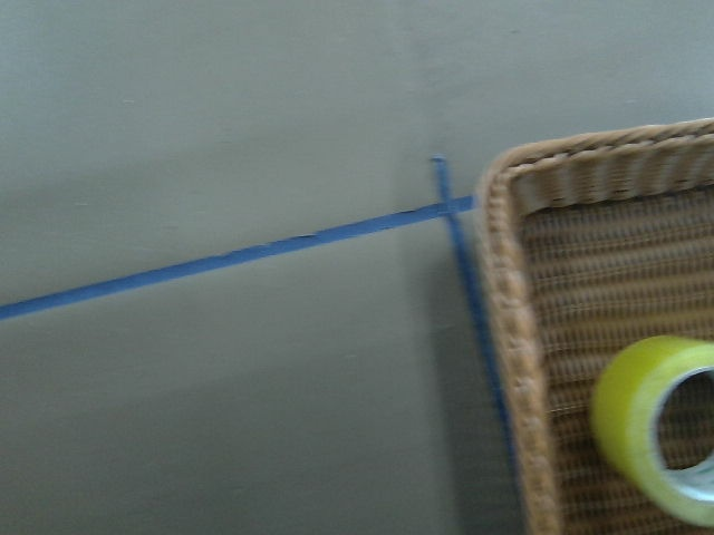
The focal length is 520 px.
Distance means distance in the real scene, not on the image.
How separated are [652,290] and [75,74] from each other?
0.433 m

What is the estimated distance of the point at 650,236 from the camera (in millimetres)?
353

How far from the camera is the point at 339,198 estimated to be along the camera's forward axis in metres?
0.365

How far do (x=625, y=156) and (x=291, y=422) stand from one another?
273 mm

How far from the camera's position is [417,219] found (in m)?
0.361

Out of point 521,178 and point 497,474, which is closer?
point 521,178

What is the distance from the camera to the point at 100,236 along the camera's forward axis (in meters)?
0.371

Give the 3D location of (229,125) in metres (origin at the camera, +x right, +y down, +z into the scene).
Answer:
(-0.091, -0.104, 0.370)

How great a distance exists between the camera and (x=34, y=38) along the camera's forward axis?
1.225 feet

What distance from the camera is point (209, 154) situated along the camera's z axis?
0.370 meters

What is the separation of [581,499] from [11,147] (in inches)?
18.48

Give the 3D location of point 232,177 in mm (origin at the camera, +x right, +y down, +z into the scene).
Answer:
(-89, -66, 369)

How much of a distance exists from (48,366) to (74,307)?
4.6 centimetres

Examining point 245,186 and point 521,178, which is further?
point 245,186

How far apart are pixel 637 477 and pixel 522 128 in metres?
0.236

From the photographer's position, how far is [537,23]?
1.201ft

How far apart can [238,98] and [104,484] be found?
291mm

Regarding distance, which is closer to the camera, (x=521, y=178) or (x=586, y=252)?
(x=521, y=178)

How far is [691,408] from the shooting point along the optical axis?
355 millimetres

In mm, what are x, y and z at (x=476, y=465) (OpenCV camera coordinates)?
(81, 133, 353)

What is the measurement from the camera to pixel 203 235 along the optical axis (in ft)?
1.211
